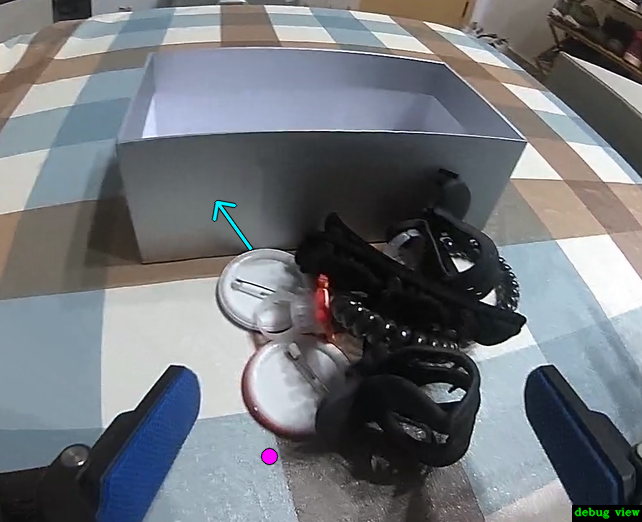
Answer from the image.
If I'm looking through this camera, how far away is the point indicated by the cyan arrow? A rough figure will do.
Estimated at 16 centimeters.
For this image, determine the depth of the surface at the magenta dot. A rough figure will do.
Approximately 13 centimeters.
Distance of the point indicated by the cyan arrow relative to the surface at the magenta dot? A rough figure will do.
I get 10 centimeters.
